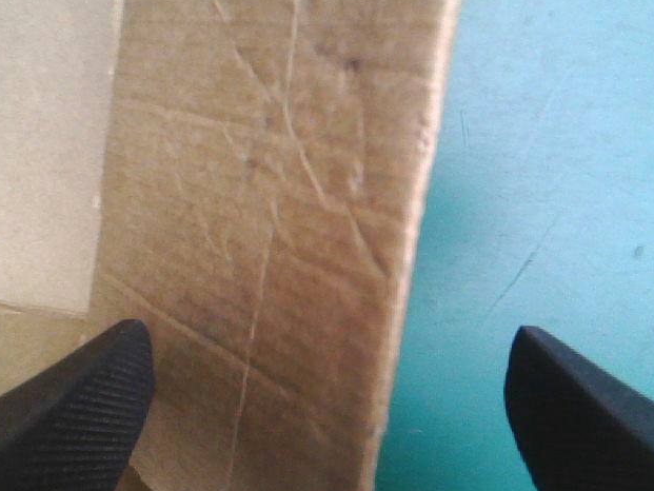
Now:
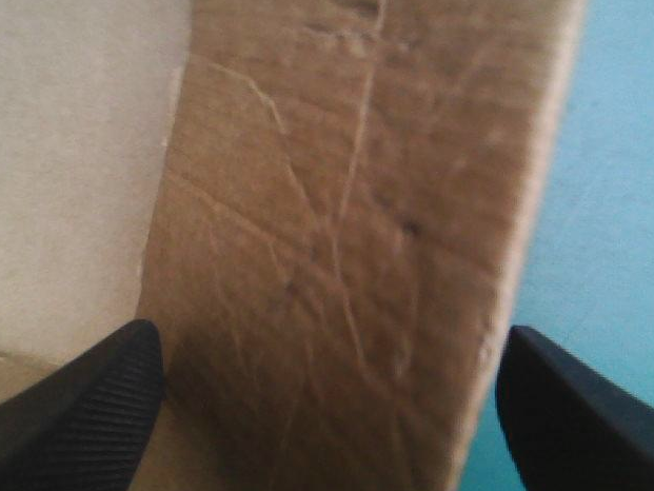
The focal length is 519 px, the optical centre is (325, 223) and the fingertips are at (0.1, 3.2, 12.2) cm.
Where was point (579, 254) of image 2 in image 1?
[545, 164]
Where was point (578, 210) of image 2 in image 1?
[542, 121]
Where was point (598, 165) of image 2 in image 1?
[558, 76]
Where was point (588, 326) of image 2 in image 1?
[557, 232]
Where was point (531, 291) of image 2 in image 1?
[502, 203]
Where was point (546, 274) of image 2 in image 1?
[514, 186]
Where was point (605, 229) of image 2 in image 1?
[567, 137]
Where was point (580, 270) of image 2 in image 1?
[547, 179]
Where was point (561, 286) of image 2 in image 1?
[530, 195]
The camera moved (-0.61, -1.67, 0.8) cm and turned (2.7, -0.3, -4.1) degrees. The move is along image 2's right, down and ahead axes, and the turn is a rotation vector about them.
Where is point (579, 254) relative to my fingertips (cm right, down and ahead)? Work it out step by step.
Same point in image 1: (545, 164)
Lens distortion: small
Corrected for the turn = (545, 164) rotated by (-2.7, 0.3, 4.1) degrees = (550, 204)
Disparity in y = 204 - 254 = -50 px
Pixels from centre = 204 - 223 = -19 px
Depth = (focal length · move down - pixels from centre · move ahead) / disparity = (519 · (-1.67) - (-19) · 0.8) / (-50) = (-866.73 - (-15.2)) / (-50) = -851.53 / (-50) = 17.0 cm
Right of the camera = (x - centre x) · depth / focal length = (579 - 325) · 17.0 / 519 = 8.3 cm
Down from the camera = (y - centre y) · depth / focal length = (254 - 223) · 17.0 / 519 = 1.0 cm
From the fingertips = (right, down, depth) - fingertips = (8.3, 1.0, 17.0) - (0.1, 3.2, 12.2) = (8.2, -2.2, 4.8) cm
Between the fingers? no
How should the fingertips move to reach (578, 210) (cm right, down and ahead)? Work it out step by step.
Same point in image 1: (542, 121)
Lens distortion: small
Corrected for the turn = (542, 121) rotated by (-2.7, 0.3, 4.1) degrees = (549, 162)
Disparity in y = 162 - 210 = -48 px
Pixels from centre = 162 - 223 = -61 px
Depth = (focal length · move down - pixels from centre · move ahead) / disparity = (519 · (-1.67) - (-61) · 0.8) / (-48) = (-866.73 - (-48.8)) / (-48) = -817.93 / (-48) = 17.0 cm
Right of the camera = (x - centre x) · depth / focal length = (578 - 325) · 17.0 / 519 = 8.3 cm
Down from the camera = (y - centre y) · depth / focal length = (210 - 223) · 17.0 / 519 = -0.4 cm
From the fingertips = (right, down, depth) - fingertips = (8.3, -0.4, 17.0) - (0.1, 3.2, 12.2) = (8.2, -3.6, 4.8) cm
Between the fingers? no
